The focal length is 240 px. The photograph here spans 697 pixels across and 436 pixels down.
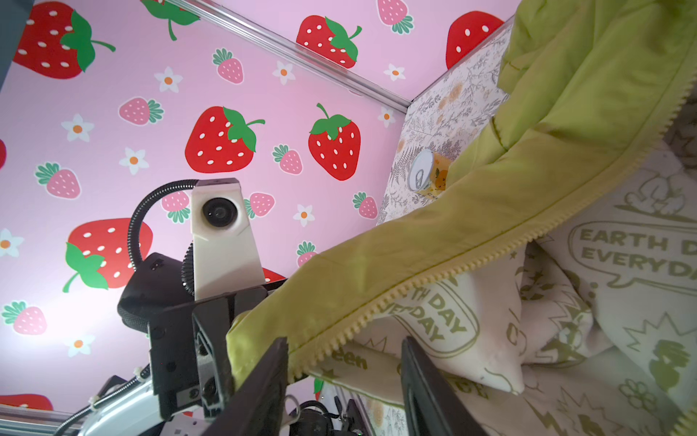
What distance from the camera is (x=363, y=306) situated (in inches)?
4.29

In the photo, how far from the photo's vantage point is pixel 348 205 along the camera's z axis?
2.518 ft

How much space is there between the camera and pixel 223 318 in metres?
0.14

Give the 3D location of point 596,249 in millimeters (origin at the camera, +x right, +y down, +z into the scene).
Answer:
(177, 24, 170)

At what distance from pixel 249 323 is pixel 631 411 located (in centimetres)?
22.5

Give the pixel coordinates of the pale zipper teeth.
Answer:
[433, 279]

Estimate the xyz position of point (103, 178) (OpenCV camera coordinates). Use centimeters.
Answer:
(-60.1, -8.0, 60.8)

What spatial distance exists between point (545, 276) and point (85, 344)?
0.93 metres

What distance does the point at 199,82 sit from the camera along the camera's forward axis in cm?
66.0

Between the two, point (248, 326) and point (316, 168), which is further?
point (316, 168)

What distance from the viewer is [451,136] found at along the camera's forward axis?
0.48m

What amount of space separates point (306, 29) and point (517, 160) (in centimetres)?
66.7

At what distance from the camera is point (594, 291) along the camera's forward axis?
0.542 ft

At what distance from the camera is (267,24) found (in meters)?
0.66

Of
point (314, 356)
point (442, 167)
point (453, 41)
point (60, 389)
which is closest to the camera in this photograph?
point (314, 356)

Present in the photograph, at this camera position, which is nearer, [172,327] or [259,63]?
[172,327]

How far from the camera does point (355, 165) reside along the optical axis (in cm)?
77.3

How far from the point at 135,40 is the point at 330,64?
50.5 centimetres
